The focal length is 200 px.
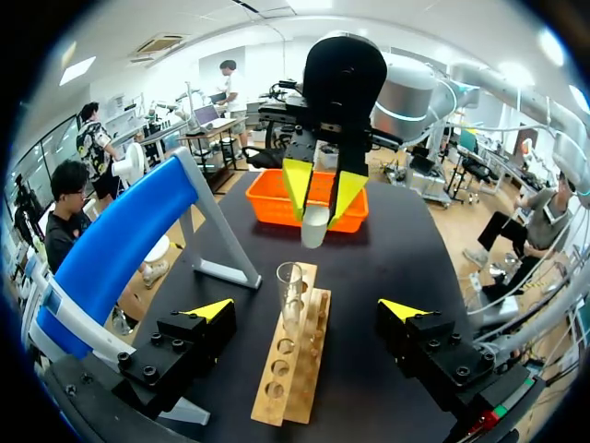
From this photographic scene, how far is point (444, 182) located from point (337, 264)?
2.12 meters

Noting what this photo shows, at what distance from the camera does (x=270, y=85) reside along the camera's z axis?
396.3 centimetres

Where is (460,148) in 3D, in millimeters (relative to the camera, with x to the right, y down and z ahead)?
(1799, -957, 1569)

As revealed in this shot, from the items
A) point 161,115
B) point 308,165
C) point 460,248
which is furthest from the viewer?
point 161,115

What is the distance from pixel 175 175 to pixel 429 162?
7.617 ft

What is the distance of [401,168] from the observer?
2.23 metres

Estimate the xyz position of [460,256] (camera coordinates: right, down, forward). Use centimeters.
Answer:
(144.0, 23.1, 137.7)

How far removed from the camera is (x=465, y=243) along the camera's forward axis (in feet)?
4.90

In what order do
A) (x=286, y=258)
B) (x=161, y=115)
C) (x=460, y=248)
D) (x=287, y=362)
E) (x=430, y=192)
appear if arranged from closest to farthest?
(x=287, y=362) < (x=286, y=258) < (x=460, y=248) < (x=430, y=192) < (x=161, y=115)

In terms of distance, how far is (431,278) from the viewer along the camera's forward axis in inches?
14.76

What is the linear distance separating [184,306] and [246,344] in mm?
154

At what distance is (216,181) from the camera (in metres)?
2.24

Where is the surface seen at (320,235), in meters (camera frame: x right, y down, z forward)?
(0.011, 0.003, 0.131)

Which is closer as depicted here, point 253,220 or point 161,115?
point 253,220

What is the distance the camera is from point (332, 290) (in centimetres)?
36.7

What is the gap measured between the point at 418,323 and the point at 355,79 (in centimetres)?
17.3

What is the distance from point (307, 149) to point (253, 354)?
30.6cm

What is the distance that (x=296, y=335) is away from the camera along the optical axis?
0.22m

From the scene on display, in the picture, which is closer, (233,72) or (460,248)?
(460,248)

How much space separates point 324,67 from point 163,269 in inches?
66.32

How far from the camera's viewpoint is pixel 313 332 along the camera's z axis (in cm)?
28.9

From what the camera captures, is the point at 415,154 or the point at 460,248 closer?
the point at 460,248

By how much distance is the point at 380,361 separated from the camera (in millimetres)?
256
